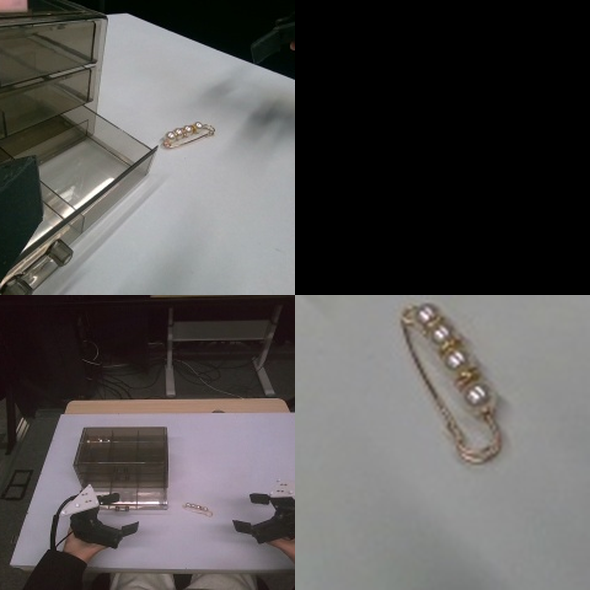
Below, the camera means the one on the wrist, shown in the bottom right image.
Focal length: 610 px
the pin at pixel column 454, row 377 range from camera: 209mm
pixel column 307, row 524 depth value: 193mm
pixel column 524, row 363 range from camera: 210mm
farther object (pixel column 310, row 521 | pixel column 338, row 329): pixel column 338, row 329
pixel column 474, row 583 depth: 172mm
